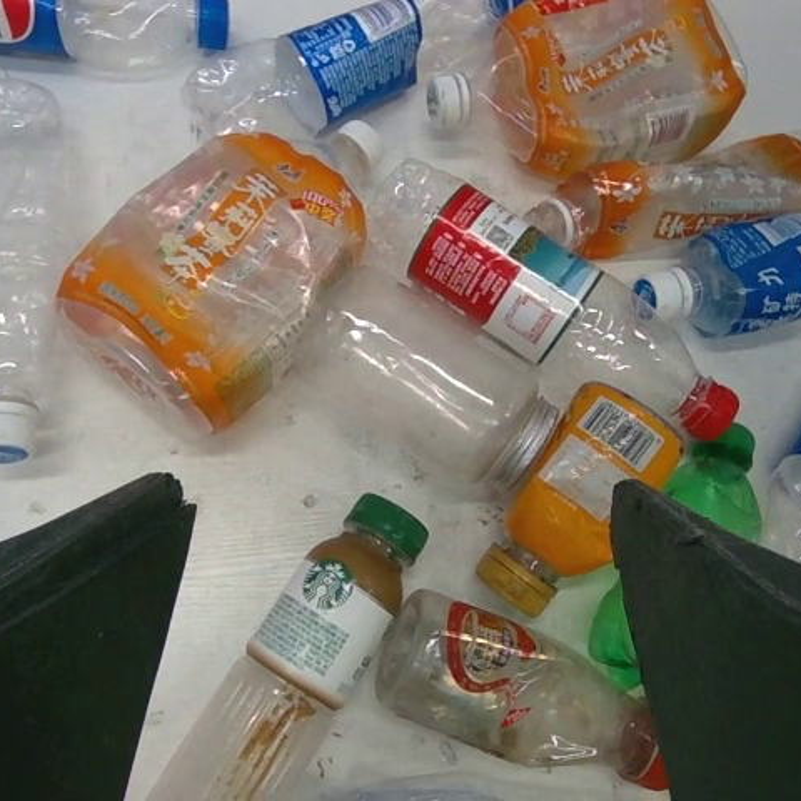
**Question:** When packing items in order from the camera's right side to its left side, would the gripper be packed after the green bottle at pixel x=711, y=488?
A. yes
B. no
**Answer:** A. yes

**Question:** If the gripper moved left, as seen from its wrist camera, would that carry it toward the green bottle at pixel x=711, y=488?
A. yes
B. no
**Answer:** B. no

